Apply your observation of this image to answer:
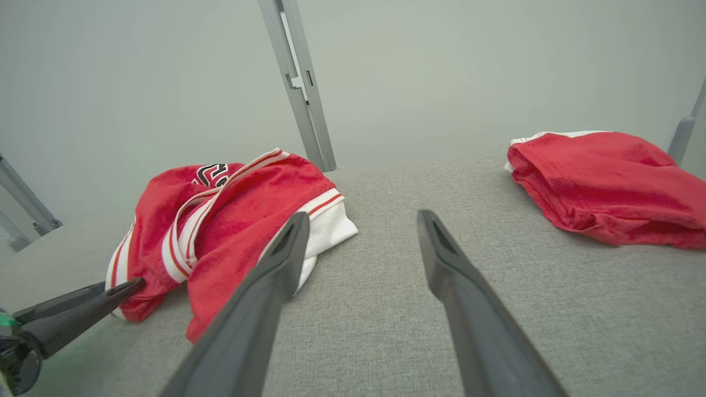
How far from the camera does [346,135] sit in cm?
72.6

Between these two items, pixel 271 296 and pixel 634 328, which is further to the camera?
pixel 634 328

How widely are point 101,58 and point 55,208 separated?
62.2 centimetres

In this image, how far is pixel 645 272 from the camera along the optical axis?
0.653 ft

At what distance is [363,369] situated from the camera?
182mm

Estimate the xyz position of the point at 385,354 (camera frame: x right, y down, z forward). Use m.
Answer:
(0.022, 0.108, 0.187)

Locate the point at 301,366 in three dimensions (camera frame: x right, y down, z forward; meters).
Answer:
(-0.036, 0.119, 0.189)

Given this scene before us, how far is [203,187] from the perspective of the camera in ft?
0.98

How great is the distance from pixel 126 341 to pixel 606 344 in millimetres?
367

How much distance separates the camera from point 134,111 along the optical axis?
0.72m

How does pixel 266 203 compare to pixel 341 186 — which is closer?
pixel 266 203

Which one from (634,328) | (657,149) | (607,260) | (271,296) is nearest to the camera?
(271,296)

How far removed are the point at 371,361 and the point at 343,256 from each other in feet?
0.34

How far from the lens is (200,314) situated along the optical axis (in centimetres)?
19.9

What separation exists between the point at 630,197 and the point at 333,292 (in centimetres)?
26.4

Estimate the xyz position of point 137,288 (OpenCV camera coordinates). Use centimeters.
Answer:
(-19.2, 8.1, 23.7)

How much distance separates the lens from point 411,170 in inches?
16.04

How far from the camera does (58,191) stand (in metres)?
0.87

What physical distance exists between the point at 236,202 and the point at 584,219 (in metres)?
0.32

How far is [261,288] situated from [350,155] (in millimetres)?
697

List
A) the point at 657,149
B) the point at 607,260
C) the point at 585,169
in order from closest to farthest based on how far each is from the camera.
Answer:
the point at 607,260
the point at 585,169
the point at 657,149

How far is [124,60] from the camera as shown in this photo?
2.153 feet

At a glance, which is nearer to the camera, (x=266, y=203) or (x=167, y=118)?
(x=266, y=203)
